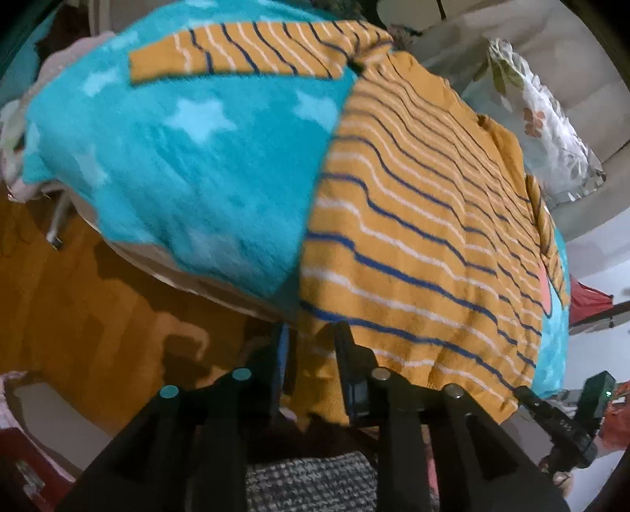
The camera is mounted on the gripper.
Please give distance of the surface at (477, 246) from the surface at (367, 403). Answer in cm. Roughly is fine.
21

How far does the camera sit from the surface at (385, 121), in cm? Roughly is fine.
19

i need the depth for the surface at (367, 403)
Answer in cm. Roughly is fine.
7

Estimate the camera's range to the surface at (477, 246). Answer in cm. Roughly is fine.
20

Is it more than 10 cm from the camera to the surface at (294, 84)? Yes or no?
Yes

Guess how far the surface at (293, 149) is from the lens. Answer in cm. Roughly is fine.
16

